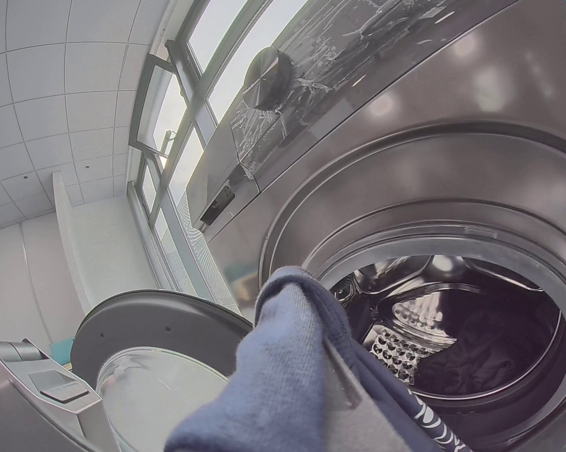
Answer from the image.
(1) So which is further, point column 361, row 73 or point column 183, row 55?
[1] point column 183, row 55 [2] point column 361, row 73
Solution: [1] point column 183, row 55
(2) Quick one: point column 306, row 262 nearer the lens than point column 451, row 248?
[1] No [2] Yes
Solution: [1] No
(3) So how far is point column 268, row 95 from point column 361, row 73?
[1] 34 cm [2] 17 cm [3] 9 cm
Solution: [3] 9 cm
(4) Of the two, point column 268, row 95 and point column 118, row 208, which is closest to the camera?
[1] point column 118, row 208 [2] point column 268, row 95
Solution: [2] point column 268, row 95
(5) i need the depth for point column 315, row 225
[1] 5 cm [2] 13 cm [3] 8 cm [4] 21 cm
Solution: [4] 21 cm
